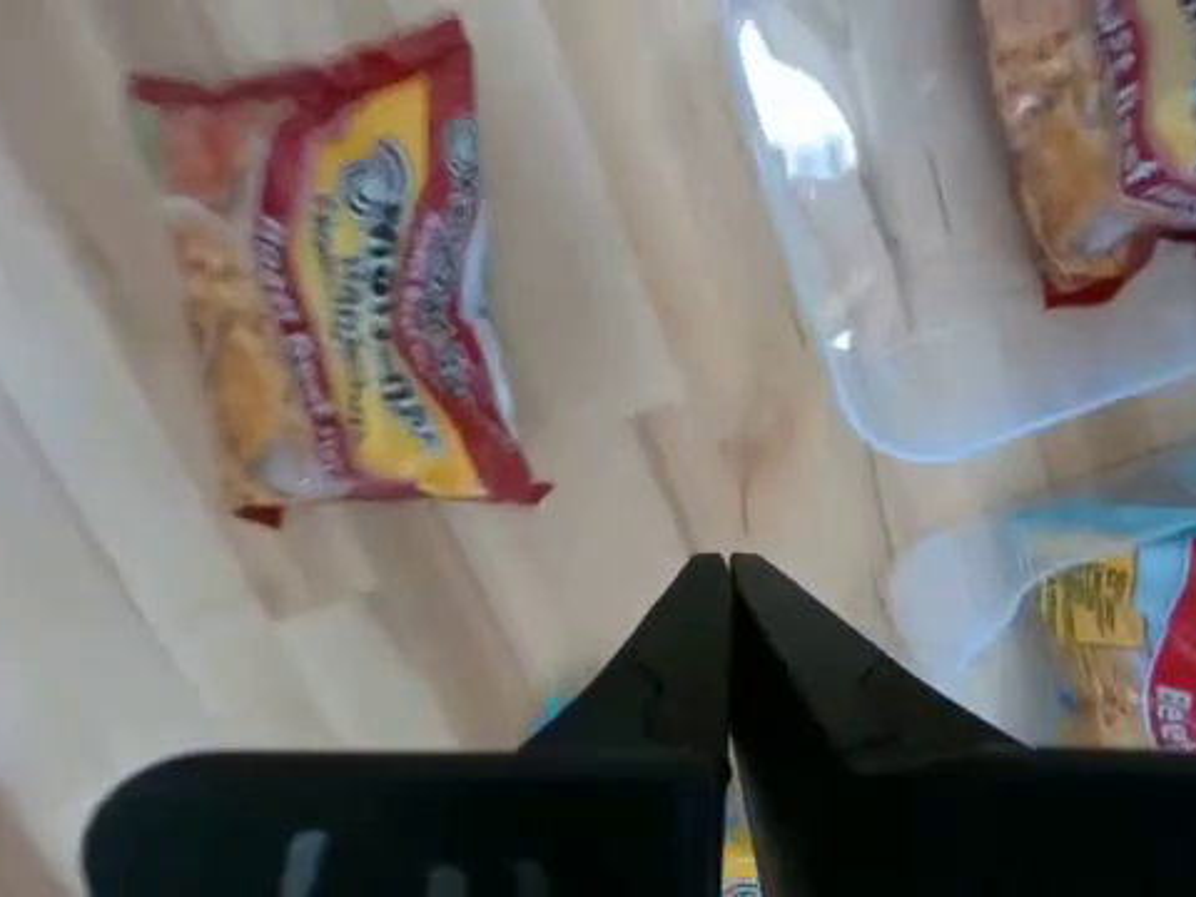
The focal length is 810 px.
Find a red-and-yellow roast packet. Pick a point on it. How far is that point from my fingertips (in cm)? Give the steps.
Where the fingertips would meet: at (727, 594), depth ≈ 10.9 cm
Red-and-yellow roast packet: at (315, 158), depth ≈ 23.3 cm
Forward = object depth − fingertip depth = 23.3 − 10.9 = 12.4 cm
Right of the fingertips ≈ -10.7 cm
Down from the fingertips ≈ -10.5 cm
Distance = √(forward² + right² + down²) = √(12.4² + (-10.7)² + (-10.5)²) = 19.5 cm
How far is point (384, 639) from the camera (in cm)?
31.0
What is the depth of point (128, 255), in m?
0.257
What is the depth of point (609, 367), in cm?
27.3
